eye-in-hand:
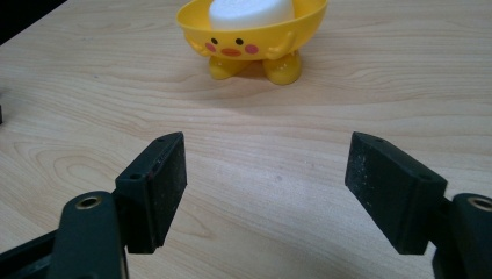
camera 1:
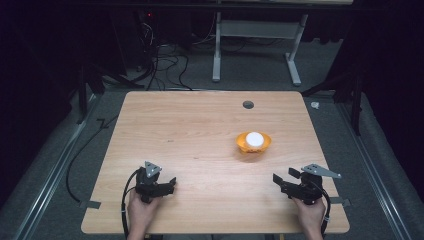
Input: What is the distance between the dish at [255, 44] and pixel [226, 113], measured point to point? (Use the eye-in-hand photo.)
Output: 5.9 centimeters
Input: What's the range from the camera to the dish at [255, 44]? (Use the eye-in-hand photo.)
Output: 17.8 centimeters
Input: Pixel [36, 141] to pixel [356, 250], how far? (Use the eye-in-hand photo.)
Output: 29.9 centimeters
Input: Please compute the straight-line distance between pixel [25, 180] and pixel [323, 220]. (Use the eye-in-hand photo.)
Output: 24.9 centimeters
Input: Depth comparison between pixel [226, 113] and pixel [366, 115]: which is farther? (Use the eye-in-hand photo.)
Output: pixel [226, 113]
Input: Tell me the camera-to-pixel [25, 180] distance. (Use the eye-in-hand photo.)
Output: 21.9 centimeters
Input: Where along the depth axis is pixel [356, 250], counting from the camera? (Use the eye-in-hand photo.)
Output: 12.6 centimeters
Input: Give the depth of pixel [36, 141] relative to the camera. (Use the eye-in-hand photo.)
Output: 25.1 centimeters
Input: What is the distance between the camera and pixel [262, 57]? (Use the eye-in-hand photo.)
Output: 19.2 centimeters
